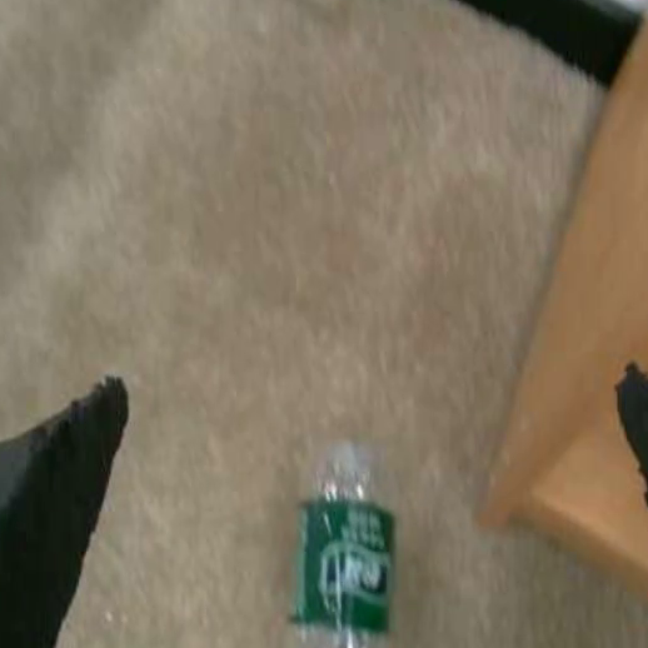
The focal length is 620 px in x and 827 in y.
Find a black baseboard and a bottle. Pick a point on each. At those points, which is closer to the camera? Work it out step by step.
Black baseboard: at (566, 15), depth: about 51.0 cm
Bottle: at (345, 556), depth: about 35.3 cm
Compare the depths: 35.3 < 51.0
Closer to the camera: bottle
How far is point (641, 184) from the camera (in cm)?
29.5
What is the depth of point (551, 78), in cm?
53.9
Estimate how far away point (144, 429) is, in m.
0.431
